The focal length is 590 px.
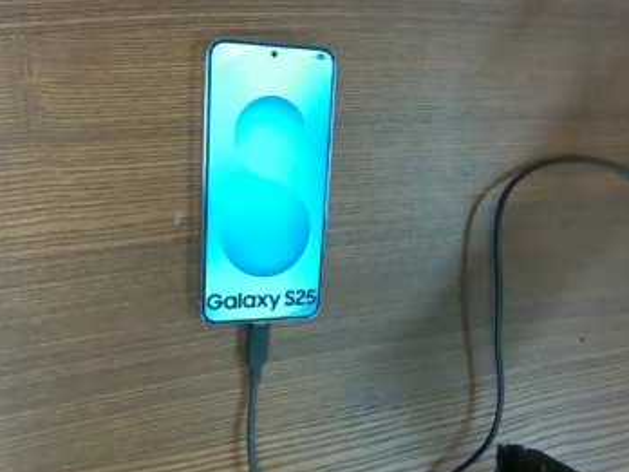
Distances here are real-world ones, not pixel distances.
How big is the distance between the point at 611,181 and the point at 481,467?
21.8 centimetres

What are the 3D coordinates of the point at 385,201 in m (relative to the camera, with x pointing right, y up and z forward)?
(0.040, 0.020, 0.356)

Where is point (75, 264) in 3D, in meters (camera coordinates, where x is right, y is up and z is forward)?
(-0.120, -0.014, 0.280)

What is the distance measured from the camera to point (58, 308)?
0.279 meters

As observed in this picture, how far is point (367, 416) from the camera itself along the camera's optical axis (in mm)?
377

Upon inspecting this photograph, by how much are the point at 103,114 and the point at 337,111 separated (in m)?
0.127

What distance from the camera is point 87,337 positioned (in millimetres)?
288

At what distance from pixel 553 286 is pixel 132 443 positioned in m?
0.300

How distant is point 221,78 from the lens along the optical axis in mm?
292

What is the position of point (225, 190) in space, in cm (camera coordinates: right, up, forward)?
(-4.7, 2.3, 30.2)

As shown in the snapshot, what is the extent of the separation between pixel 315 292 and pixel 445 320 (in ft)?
0.341

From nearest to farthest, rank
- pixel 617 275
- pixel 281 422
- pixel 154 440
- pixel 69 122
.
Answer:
pixel 69 122 < pixel 154 440 < pixel 281 422 < pixel 617 275

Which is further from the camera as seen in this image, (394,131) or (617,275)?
(617,275)

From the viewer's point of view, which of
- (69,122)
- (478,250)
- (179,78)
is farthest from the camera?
(478,250)

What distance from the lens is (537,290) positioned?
42.2cm

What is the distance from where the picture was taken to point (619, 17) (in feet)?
1.350

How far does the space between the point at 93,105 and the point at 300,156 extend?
0.358ft

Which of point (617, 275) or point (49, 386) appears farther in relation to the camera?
point (617, 275)

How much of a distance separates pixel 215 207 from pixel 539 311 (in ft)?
0.817

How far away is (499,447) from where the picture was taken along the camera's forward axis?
0.420 meters

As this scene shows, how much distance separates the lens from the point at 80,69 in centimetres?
26.8

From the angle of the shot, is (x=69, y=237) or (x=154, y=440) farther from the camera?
(x=154, y=440)

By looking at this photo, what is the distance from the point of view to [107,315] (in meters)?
0.291
